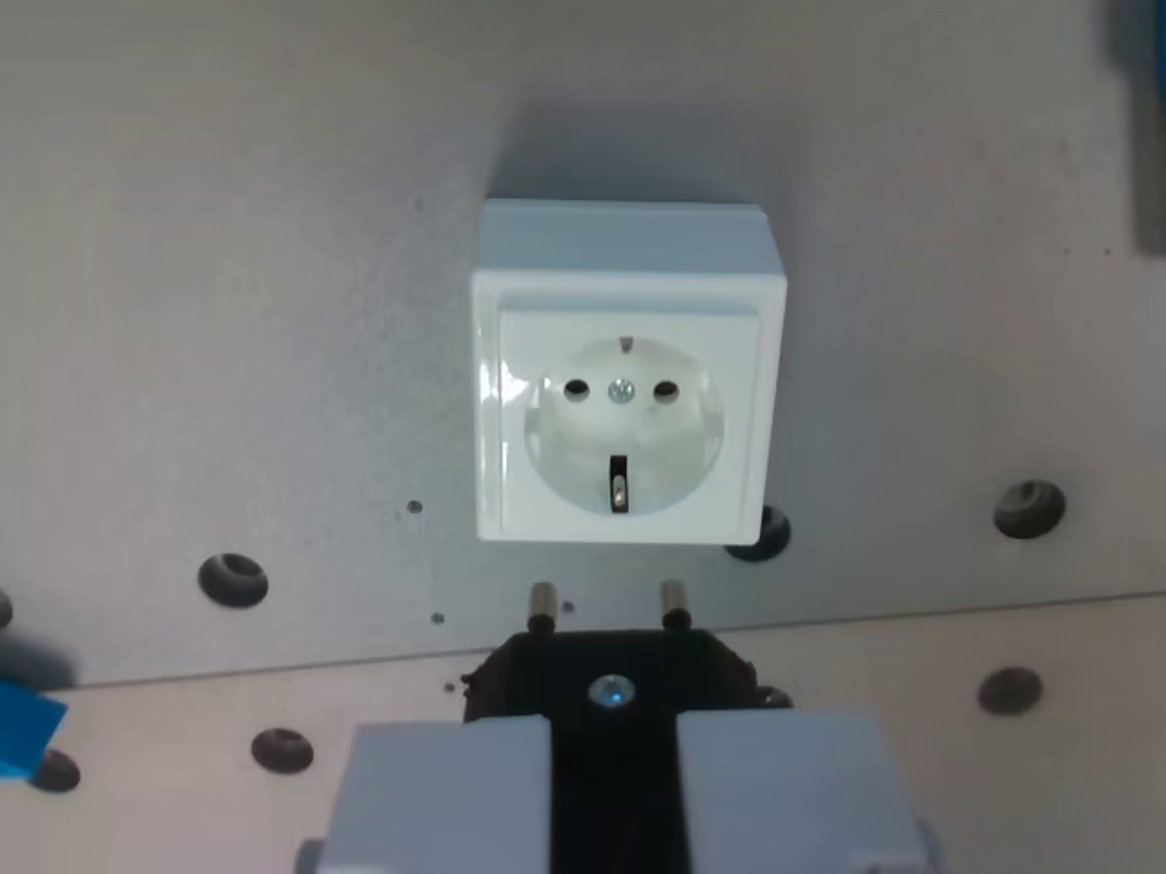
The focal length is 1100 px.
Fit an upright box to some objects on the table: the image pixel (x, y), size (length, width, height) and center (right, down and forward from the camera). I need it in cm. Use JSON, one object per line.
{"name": "white power socket", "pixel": [627, 354], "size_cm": [6.1, 5.9, 5.1], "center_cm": [0.8, -1.6, 24.0]}

